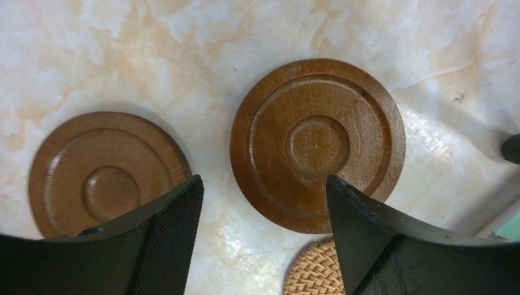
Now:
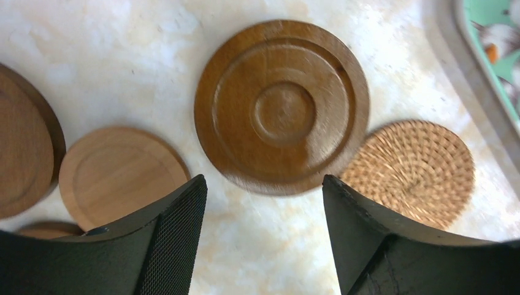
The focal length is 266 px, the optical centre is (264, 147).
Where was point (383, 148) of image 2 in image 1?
out of view
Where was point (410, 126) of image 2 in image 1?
out of view
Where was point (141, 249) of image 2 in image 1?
on the gripper
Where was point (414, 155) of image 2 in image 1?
out of view
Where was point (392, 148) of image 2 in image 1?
out of view
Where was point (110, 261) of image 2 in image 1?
on the gripper
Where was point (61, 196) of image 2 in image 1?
out of view
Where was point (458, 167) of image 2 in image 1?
out of view
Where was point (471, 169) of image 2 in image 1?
out of view
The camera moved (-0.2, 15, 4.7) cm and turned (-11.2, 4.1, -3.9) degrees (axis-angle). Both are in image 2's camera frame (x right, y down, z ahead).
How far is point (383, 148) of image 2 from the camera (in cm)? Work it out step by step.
Same point in image 1: out of view, so can't triangulate
Depth ≈ 18.1 cm
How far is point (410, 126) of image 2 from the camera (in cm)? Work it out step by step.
Same point in image 1: out of view, so can't triangulate
Depth ≈ 17.8 cm
